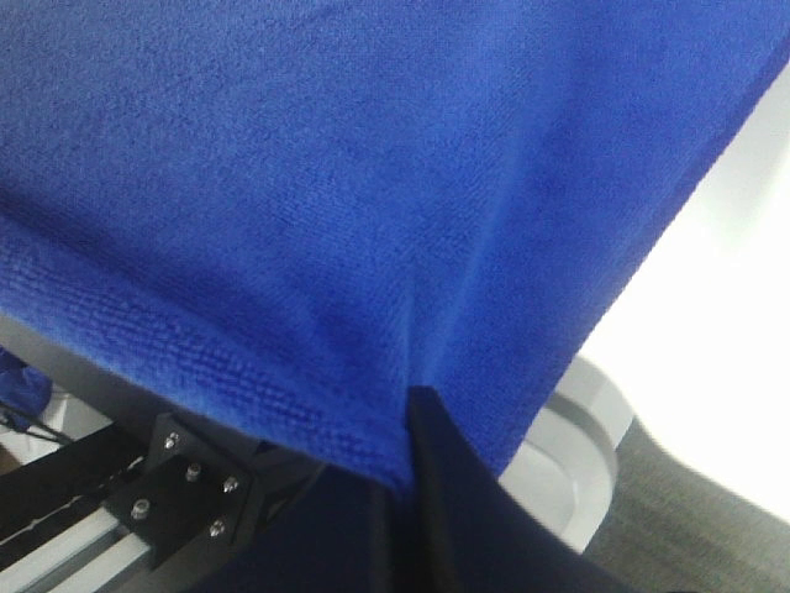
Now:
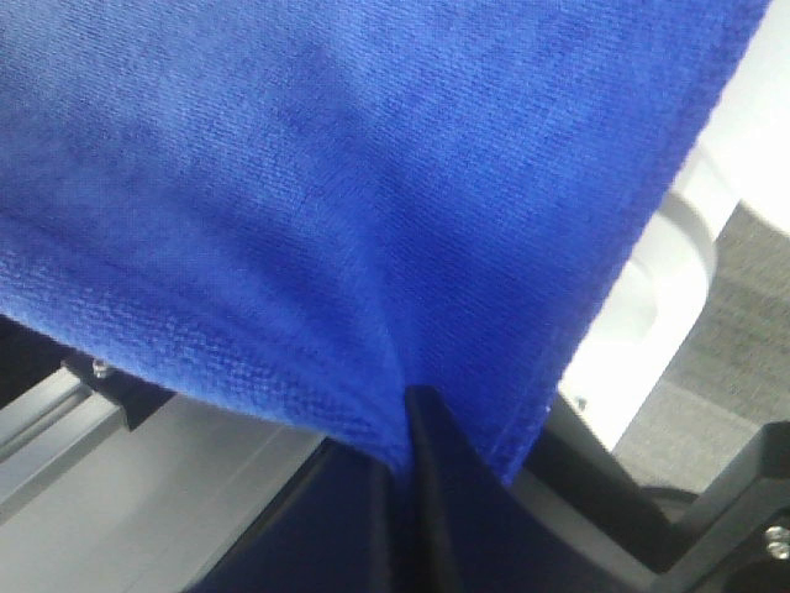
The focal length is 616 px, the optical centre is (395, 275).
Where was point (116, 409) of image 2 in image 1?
[148, 548]
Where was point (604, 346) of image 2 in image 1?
hidden
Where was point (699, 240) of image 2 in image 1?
[603, 448]
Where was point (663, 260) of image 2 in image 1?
[578, 463]
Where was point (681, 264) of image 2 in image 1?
[592, 468]
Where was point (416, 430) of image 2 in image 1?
on the gripper
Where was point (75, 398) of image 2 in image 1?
[110, 536]
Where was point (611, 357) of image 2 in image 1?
hidden
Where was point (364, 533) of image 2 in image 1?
on the gripper
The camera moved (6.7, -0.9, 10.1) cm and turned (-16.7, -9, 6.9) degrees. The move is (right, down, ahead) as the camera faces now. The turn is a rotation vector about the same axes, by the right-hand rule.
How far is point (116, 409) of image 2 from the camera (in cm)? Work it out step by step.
Match in image 1: (148, 548)
Lens distortion: small
With the camera's turn undone = (148, 548) rotated by (16.7, 9, -6.9) degrees = (290, 364)
Shift in x = 290 - 116 = 174 px
Pixels from centre = 290 - 395 = -105 px
Depth = (focal length * move right - pixels from centre * move ahead) / shift = (616 * 6.7 - (-105) * 10.1) / 174 = (4127.2 - (-1060.5)) / 174 = 5187.7 / 174 = 29.8 cm
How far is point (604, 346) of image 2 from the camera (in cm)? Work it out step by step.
Match in image 1: hidden, so can't triangulate
Estimated depth ≈ 44.3 cm
